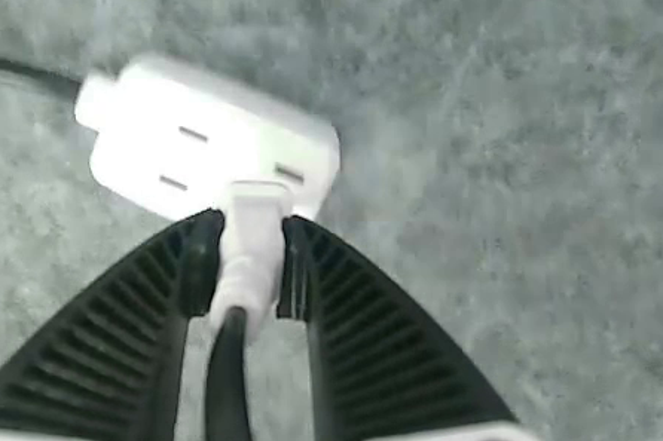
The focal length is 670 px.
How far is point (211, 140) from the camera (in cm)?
15.1
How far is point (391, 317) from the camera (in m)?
0.099
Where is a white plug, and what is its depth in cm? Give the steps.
Position in the image: (186, 132)
Endpoints: (77, 104), (325, 195)
Span in pixels = sqrt((325 - 77)**2 + (195 - 104)**2) = 264 px
Physical span ~ 6.1 cm
Distance = focal length * physical span / span in pixels = 670 * 6.1 / 264 = 15.5 cm
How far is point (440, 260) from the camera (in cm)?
16.9
